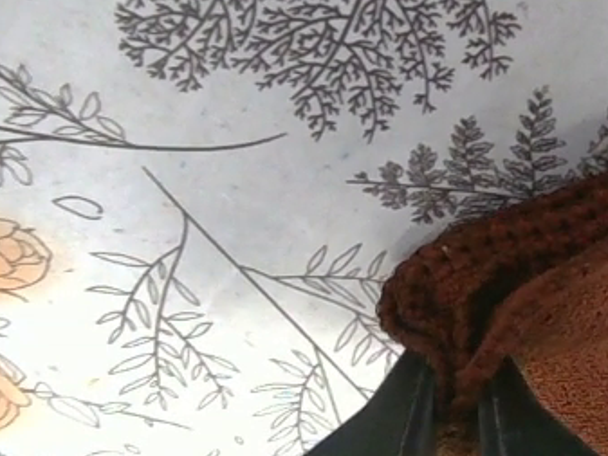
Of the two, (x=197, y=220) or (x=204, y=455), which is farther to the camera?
(x=204, y=455)

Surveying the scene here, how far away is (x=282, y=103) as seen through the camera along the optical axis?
0.387 ft

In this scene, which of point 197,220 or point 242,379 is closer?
point 197,220

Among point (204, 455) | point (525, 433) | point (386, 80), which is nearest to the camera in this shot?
point (525, 433)

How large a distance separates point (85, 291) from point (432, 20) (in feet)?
0.255

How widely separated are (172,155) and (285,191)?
1.8 centimetres

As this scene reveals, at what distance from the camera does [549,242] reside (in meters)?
0.124

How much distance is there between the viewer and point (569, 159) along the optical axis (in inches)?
4.76

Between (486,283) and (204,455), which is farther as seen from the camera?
(204,455)

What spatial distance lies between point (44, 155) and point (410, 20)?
5.9 centimetres

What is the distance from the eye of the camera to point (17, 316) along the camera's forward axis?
0.493ft

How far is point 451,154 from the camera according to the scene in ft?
0.401

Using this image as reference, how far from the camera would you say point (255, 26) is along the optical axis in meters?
0.110

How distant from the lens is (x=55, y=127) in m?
0.123

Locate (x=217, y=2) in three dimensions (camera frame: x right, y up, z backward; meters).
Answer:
(-0.011, 0.030, -0.109)

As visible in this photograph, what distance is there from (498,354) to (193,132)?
0.197 feet

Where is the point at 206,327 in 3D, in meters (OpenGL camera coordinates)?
(-0.017, -0.019, -0.151)

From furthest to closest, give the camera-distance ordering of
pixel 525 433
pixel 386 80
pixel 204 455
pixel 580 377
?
pixel 204 455 > pixel 580 377 > pixel 386 80 > pixel 525 433

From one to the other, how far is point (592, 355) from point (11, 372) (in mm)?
111

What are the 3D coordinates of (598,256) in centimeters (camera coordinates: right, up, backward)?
(4.8, -0.5, -12.1)

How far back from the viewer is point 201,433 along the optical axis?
17.3 cm

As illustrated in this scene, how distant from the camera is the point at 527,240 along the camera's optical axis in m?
0.125
